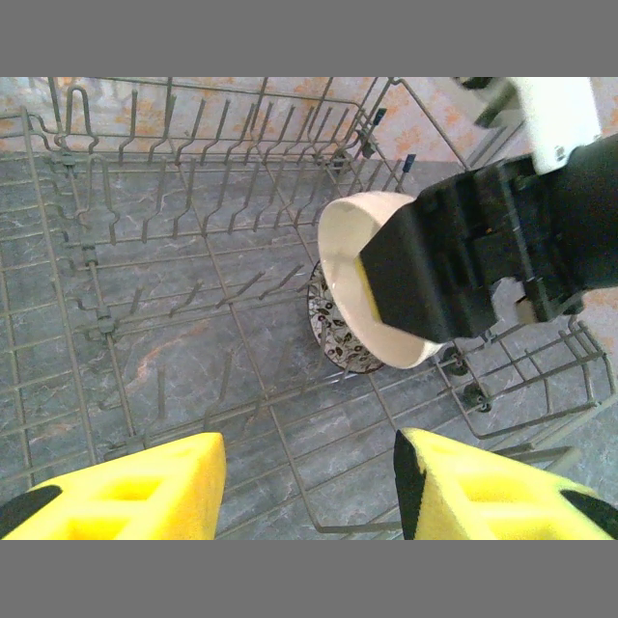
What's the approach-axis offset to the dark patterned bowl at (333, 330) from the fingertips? 10.5 inches
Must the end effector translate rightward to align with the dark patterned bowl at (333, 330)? yes
